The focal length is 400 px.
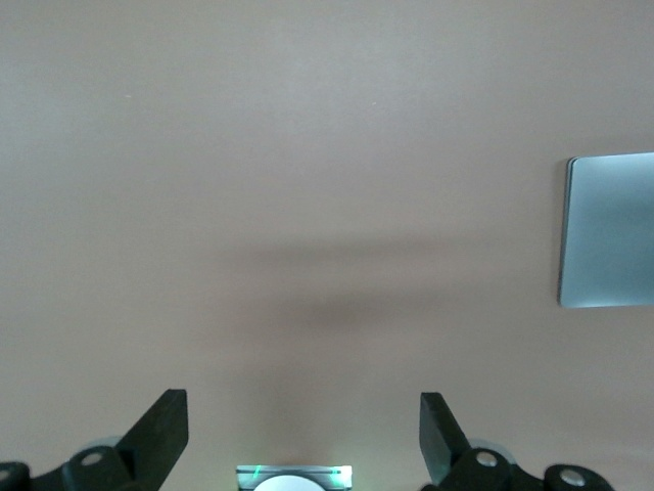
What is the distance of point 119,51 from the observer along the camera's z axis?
51.5 cm

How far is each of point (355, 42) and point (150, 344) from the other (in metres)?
0.530

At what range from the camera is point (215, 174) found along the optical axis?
0.548m

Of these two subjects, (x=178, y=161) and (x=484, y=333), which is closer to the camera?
(x=178, y=161)

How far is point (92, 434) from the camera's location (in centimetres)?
66.8

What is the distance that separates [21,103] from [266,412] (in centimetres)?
57.1

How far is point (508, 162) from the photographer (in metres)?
0.522

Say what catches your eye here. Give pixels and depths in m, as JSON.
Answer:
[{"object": "laptop lid", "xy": [610, 230], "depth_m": 0.530}]

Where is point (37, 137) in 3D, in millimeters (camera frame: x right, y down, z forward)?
(-410, -157, 549)

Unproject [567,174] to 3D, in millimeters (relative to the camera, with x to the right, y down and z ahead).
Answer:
(314, -100, 520)

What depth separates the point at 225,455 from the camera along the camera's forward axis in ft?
2.179

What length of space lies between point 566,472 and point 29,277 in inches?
28.61

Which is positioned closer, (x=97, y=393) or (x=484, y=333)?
(x=484, y=333)

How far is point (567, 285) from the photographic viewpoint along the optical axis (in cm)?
55.3

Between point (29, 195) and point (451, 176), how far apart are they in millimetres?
603

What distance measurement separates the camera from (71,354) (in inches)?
24.90

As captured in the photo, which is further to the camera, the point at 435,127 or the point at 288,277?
the point at 288,277

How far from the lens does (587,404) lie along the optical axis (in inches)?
23.69
